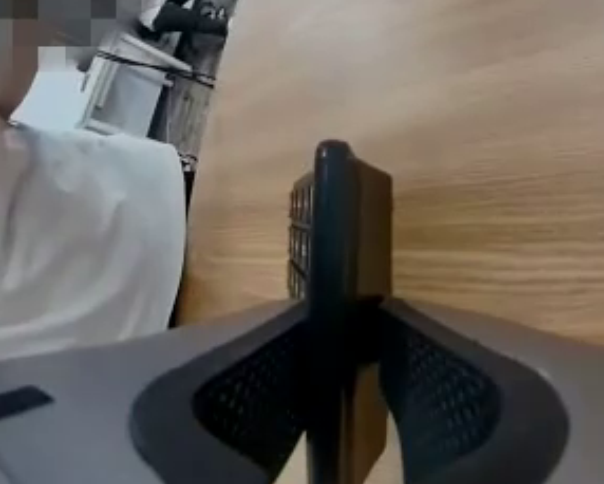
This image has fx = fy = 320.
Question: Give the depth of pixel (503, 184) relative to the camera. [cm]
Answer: I'd say 12.9cm.

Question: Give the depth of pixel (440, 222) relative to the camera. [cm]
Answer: I'd say 15.0cm.

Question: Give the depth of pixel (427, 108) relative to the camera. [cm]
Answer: I'd say 15.4cm.

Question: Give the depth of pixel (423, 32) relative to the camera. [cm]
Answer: I'd say 15.3cm.

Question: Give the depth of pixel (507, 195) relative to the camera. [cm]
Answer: I'd say 12.7cm.

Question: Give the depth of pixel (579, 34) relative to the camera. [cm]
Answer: I'd say 9.3cm.

